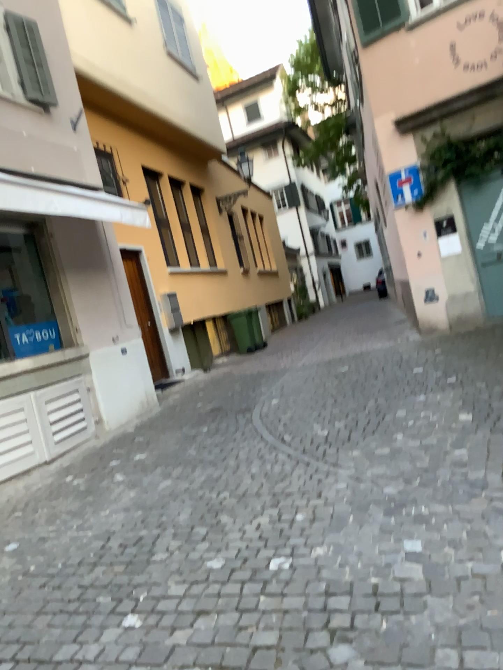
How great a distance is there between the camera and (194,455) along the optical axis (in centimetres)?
461

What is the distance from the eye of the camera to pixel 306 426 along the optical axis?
4.79 m

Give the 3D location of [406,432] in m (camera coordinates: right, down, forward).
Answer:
(1.18, 0.79, 4.19)

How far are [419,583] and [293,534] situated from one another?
81cm

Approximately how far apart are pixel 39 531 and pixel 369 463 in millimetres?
2271

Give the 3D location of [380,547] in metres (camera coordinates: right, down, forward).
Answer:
(0.63, 1.06, 2.69)

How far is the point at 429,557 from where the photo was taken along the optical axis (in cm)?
252

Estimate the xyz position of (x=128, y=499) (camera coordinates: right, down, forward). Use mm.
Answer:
(-871, 1232, 3967)

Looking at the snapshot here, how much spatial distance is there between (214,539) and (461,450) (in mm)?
1670

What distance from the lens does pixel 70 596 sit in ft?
9.12

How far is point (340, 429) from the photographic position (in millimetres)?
4605

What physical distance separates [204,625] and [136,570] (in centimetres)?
78

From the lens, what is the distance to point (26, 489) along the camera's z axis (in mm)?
4719

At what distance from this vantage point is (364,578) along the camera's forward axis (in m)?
2.46

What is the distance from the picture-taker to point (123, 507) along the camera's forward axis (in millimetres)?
3826

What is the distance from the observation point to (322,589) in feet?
7.98
